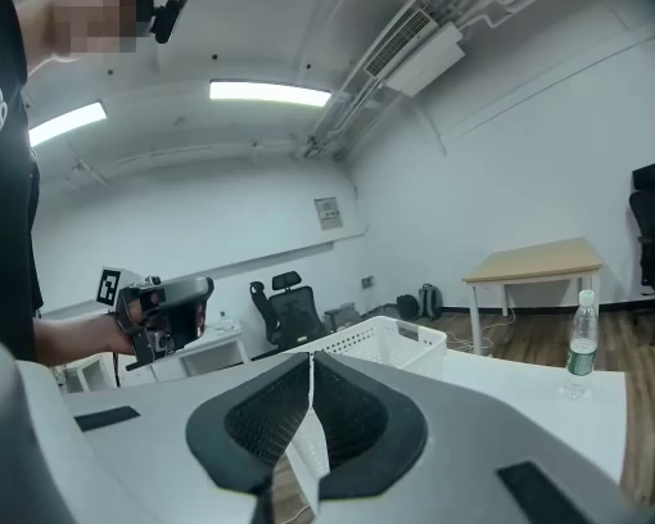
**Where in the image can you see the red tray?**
no red tray in this image

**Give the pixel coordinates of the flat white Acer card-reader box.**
not in frame

